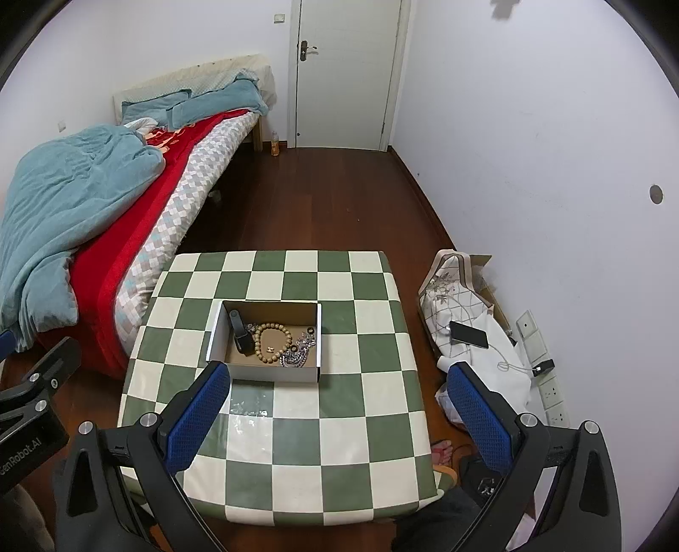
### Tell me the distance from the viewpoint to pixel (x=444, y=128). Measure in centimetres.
About 118.4 centimetres

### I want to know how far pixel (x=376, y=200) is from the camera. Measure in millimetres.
About 1614 millimetres

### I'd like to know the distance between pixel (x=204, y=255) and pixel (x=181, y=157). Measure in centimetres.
About 65.3 centimetres

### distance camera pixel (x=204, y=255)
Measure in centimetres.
About 58.7 centimetres

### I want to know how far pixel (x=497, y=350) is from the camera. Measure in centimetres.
About 72.8 centimetres

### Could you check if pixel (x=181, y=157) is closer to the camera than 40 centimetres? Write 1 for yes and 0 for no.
0

